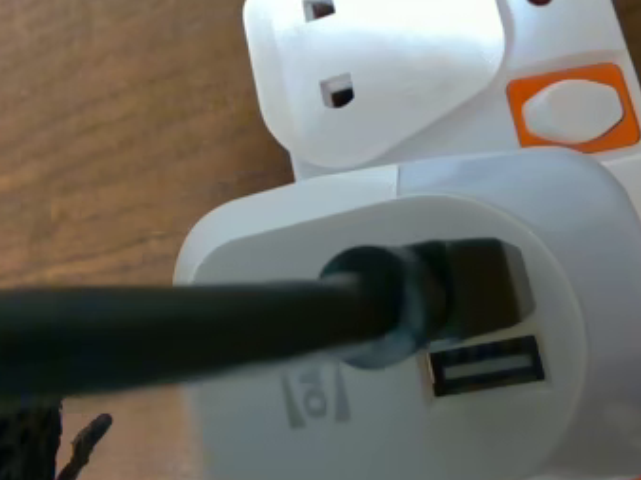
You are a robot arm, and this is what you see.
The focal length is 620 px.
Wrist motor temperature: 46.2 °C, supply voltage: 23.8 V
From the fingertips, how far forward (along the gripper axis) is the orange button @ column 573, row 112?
That'd be 3 cm.

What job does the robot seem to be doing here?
Plugging in or unplugging a USB connector.

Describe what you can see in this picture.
A dark rod-like object is held over a white adapter with a USB port, next to other white electrical parts on a brown wooden surface.

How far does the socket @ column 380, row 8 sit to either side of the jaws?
1 cm right or so.

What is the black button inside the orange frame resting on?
The button is white, not black.

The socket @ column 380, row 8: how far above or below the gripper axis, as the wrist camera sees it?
Estimate: 5 cm up.

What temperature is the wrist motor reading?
The wrist motor is reading 46.2 °C.

